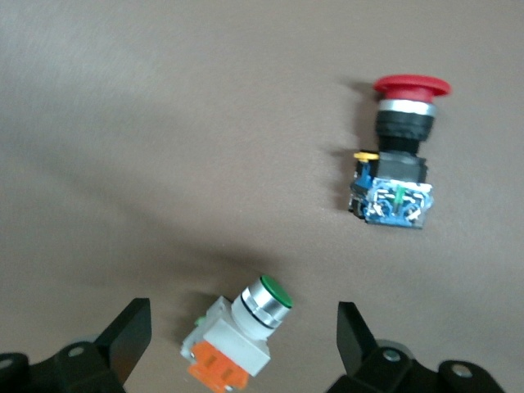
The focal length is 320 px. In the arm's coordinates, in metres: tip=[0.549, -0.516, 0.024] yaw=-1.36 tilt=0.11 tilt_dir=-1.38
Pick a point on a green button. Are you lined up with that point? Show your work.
Green button: at (270, 284)
Where the gripper would land: (244, 317)
Offset right in the image: about 0.015 m
Offset up in the image: about 0.013 m
Image right, in the arm's axes = (cos(yaw), sin(yaw)) = (cos(-1.36), sin(-1.36)) = (0.209, -0.978)
Image up, in the arm's axes = (-sin(yaw), cos(yaw)) = (0.978, 0.209)
Move = offset right * image right + offset up * image up = 0.015 * (0.209, -0.978) + 0.013 * (0.978, 0.209) = (0.016, -0.012) m
New position = tip + move = (0.549, -0.516) + (0.016, -0.012) = (0.565, -0.528) m
Distance to move = sqrt(0.016^2 + (-0.012)^2) = 0.02000 m
Lined up (within 0.02 m)? 0.02000 >= 0.02, so no
